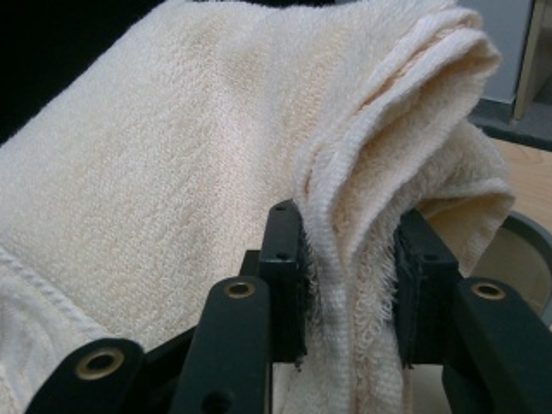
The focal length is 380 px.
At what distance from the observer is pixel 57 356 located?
0.105 metres

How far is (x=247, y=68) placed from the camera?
0.123 metres

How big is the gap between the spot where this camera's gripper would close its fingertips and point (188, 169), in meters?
0.051

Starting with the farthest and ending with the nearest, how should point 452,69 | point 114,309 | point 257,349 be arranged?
1. point 114,309
2. point 452,69
3. point 257,349

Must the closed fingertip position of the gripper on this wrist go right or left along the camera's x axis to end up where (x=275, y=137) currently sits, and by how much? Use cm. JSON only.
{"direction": "left", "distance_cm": 1.9}

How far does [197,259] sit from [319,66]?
0.202ft

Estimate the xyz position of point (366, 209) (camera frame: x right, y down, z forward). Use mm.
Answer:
(20, 1, 80)

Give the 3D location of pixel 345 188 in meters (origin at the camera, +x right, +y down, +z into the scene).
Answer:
(0.016, -0.004, 0.083)

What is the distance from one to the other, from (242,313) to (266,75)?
7.7 centimetres

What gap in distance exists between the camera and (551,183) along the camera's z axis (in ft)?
0.997

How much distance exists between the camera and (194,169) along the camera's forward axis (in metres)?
0.122

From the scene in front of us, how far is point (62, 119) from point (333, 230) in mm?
119

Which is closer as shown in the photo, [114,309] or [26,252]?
[114,309]

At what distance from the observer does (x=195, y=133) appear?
0.419ft

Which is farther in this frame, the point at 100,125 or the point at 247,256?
the point at 100,125

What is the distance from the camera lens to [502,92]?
1.203 meters

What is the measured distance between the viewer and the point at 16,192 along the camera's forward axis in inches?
5.28

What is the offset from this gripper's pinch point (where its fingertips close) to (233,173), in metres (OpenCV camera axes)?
(-0.031, -0.019, 0.004)

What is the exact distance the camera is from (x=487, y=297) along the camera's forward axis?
0.063 m

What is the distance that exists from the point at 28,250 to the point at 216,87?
8.0 centimetres

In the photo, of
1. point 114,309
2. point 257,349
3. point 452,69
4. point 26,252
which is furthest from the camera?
point 26,252

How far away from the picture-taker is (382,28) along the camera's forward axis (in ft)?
0.284

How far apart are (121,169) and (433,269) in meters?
0.102

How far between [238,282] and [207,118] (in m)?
0.074

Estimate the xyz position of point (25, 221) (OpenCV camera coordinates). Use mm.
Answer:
(-81, 5, 127)

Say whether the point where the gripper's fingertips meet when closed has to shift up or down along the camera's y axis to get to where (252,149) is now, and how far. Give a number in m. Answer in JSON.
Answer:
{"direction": "up", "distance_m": 0.026}
